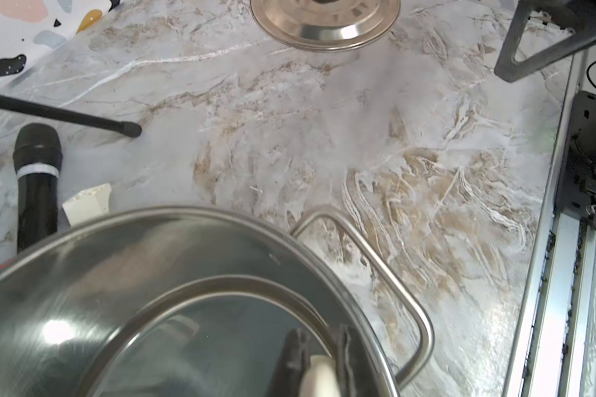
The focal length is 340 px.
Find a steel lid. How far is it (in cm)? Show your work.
Pixel: (322, 2)
Endpoints: (250, 2), (399, 2)
Size in pixels = 399 - 250 = 149 px
Physical size ≈ 26.3 cm
Depth = focal length × physical size / size in pixels = 340 × 26.3 / 149 = 60.0 cm
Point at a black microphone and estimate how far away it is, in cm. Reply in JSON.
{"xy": [37, 156], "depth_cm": 38.4}
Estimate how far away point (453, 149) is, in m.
0.45
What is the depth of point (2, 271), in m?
0.19
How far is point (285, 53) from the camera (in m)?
0.54
